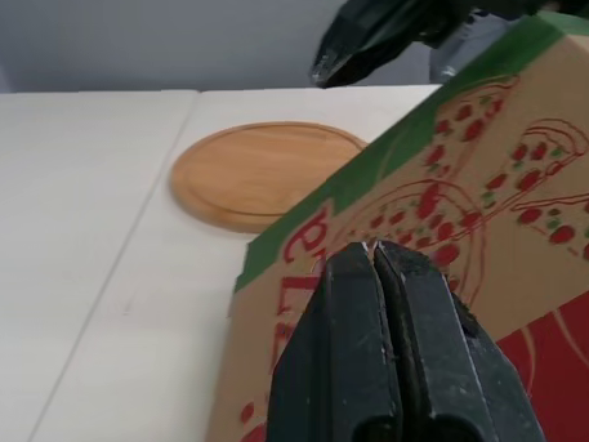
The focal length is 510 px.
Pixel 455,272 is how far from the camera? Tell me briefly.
Maybe 6.7 in.
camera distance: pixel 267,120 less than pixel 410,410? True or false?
False
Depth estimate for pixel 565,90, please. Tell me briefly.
7.0 in, roughly.
